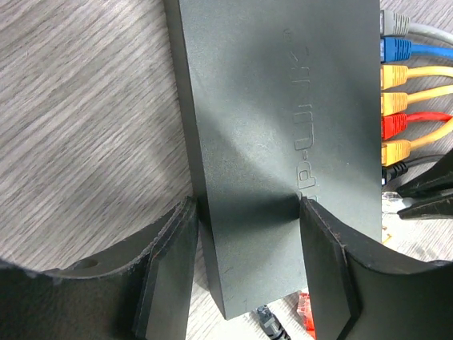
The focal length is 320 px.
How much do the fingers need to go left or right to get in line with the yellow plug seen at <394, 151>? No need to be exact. right 8 cm
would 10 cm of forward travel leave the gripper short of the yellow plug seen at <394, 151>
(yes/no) no
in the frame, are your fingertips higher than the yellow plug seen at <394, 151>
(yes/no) no
